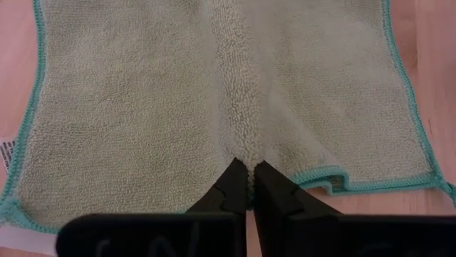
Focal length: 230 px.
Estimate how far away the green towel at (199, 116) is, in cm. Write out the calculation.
Real size ≈ 29.2 cm
Opposite edges: (25, 116), (417, 116)
Apparent size = 417 − 25 = 392 px
Distance = focal length × real size ÷ apparent size = 230 × 29.2 ÷ 392 = 17.1 cm
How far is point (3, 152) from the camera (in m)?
0.158
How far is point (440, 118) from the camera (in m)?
0.185
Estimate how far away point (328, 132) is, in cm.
17.0
